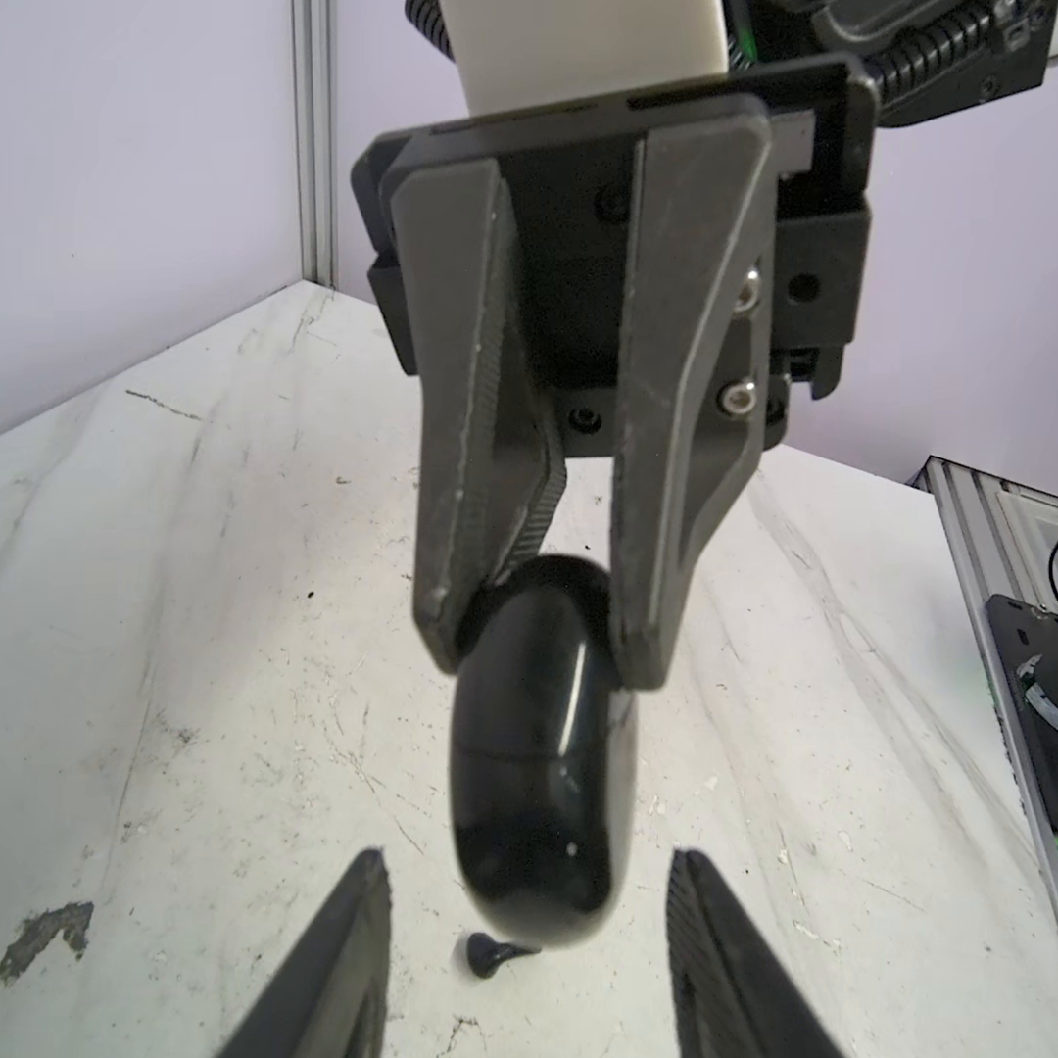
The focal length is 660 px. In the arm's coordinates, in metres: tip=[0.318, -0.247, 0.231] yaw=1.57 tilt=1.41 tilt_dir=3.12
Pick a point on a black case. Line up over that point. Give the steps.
Black case: pixel (536, 782)
Where the gripper would land: (541, 887)
Offset right in the image ≈ -0.005 m
Offset up in the image ≈ -0.003 m
Image right, in the arm's axes = (cos(yaw), sin(yaw)) = (cos(1.57), sin(1.57)) = (0.001, 1.000)
Image up, in the arm's axes = (-sin(yaw), cos(yaw)) = (-1.000, 0.001)
Move = offset right × image right + offset up × image up = -0.005 × (0.001, 1.000) + (-0.003) × (-1.000, 0.001) = (0.003, -0.005) m
Goal = tip + move = (0.318, -0.247) + (0.003, -0.005) = (0.321, -0.252) m
Length of the move = √(0.003² + (-0.005)²) = 0.006 m
Lined up before moving (within 0.02 m)? 0.006 < 0.02, so yes
